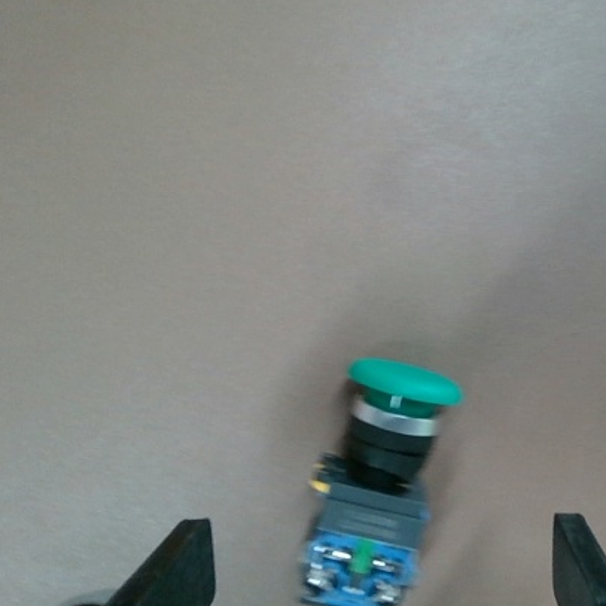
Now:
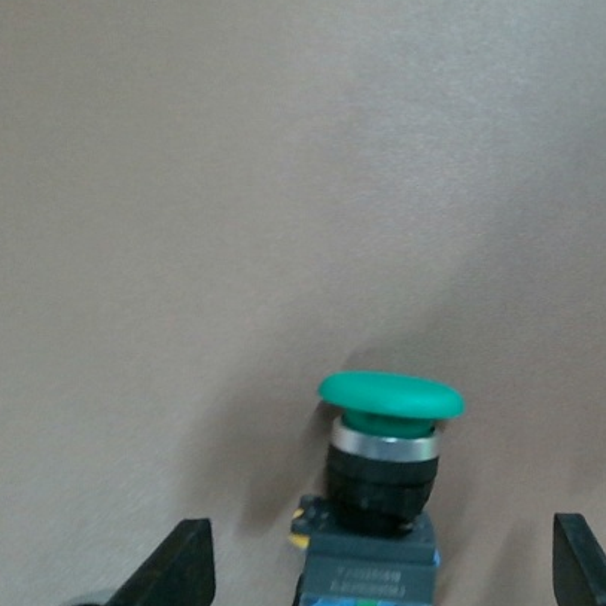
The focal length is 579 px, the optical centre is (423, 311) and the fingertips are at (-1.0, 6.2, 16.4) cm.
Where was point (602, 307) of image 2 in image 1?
out of view
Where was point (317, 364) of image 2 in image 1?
[349, 348]
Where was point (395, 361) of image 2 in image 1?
[410, 354]
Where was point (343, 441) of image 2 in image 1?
[361, 413]
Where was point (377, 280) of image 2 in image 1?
[403, 286]
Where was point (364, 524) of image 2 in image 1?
[371, 480]
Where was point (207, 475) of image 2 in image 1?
[249, 426]
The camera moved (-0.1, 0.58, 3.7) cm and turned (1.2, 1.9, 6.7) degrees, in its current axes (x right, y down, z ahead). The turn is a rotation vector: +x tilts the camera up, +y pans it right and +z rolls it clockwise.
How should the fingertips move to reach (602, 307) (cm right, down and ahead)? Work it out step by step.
In image 1: out of view, so can't triangulate
Depth by eye ≈ 17.9 cm
Right of the camera = (x − centre x) × depth ÷ focal length = (602 − 423) × 17.9 ÷ 579 = 5.5 cm
Down from the camera = (y − centre y) × depth ÷ focal length = (307 − 311) × 17.9 ÷ 579 = -0.1 cm
Offset = (right, down, depth) − fingertips = (5.5, -0.1, 17.9) − (-1.0, 6.2, 16.4) = (6.5, -6.3, 1.5) cm
Would the fingertips close on that exact spot? no
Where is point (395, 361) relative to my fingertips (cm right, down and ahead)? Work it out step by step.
In image 1: (410, 354)
Lens distortion: small
With the camera's turn undone = (410, 354) rotated by (-1.2, -1.9, -6.7) degrees = (397, 369)
Shift in y = 369 − 361 = 8 px, too small to triangulate
Depth by eye ≈ 17.1 cm
Right of the camera = (x − centre x) × depth ÷ focal length = (395 − 423) × 17.1 ÷ 579 = -0.8 cm
Down from the camera = (y − centre y) × depth ÷ focal length = (361 − 311) × 17.1 ÷ 579 = 1.5 cm
Offset = (right, down, depth) − fingertips = (-0.8, 1.5, 17.1) − (-1.0, 6.2, 16.4) = (0.2, -4.7, 0.7) cm
Would the fingertips close on that exact spot? no
